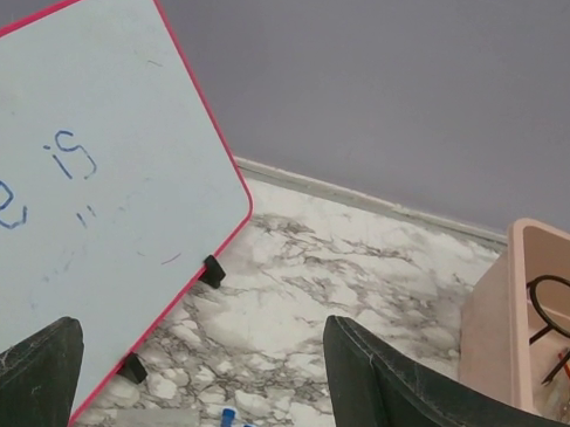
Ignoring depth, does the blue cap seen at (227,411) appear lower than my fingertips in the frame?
Yes.
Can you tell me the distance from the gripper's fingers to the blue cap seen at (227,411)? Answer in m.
About 0.372 m straight-line.
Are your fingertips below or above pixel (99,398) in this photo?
In the photo, the fingertips are above pixel (99,398).
